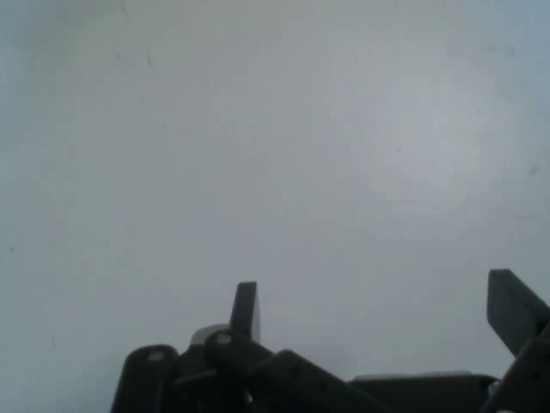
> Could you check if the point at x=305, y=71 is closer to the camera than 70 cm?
Yes.
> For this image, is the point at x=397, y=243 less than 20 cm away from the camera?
No.
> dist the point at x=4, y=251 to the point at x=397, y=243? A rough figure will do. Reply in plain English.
They're about 24 cm apart.
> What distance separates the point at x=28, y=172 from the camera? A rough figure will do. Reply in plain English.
33 cm.
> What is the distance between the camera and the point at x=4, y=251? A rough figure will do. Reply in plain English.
The camera is 32 cm from the point at x=4, y=251.
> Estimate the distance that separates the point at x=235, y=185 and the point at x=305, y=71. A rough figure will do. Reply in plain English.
Just about 9 cm.
